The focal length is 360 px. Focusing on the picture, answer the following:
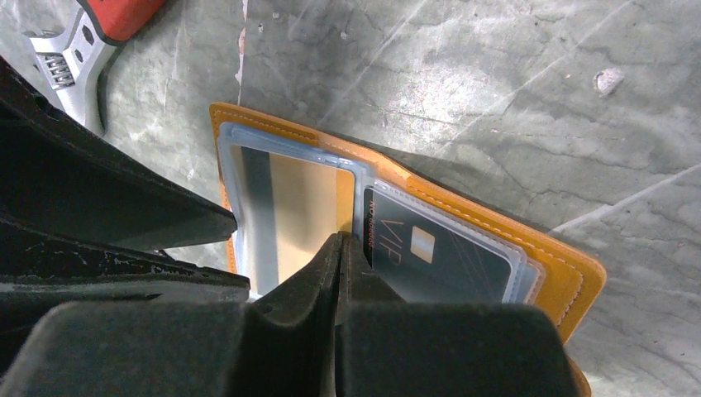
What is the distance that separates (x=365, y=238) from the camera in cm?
13.7

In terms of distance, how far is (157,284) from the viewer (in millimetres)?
110

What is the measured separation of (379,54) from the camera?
11.2cm

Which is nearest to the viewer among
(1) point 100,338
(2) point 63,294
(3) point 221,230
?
(1) point 100,338

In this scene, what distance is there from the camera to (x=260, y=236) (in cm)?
17.7

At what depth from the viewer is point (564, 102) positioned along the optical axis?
0.299 feet

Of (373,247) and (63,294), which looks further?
(373,247)

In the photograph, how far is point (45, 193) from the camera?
0.119 metres

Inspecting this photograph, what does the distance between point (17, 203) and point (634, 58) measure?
0.601 ft

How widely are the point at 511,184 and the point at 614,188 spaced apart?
0.084 ft

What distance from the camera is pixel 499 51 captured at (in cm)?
9.4

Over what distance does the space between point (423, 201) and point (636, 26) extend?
6.8 centimetres

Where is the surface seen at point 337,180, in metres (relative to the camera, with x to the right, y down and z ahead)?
(-0.007, -0.006, 0.137)

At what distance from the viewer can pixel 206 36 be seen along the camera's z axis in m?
0.148

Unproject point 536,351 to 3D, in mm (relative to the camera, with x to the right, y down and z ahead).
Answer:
(15, 13, 30)

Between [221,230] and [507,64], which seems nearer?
[507,64]

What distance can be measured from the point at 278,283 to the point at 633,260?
15.1 cm
